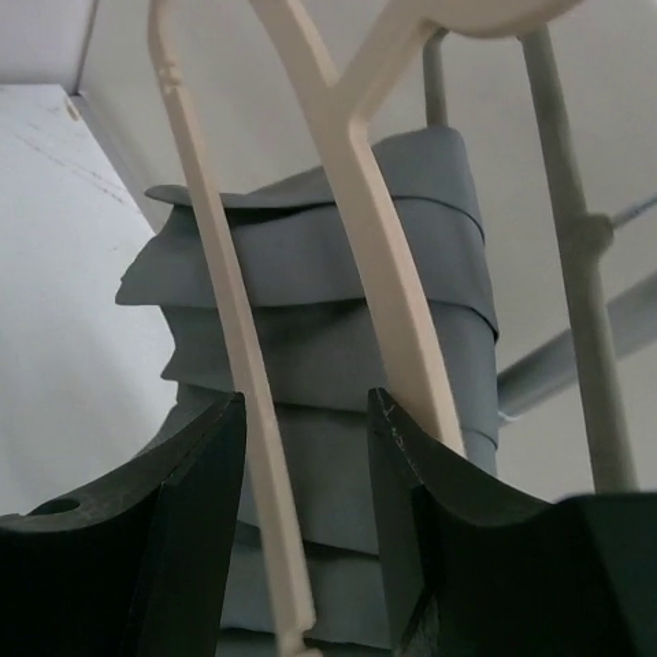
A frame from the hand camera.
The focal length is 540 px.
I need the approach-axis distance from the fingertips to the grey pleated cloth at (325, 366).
About 54 millimeters.
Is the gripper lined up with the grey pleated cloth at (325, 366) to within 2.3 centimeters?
No.
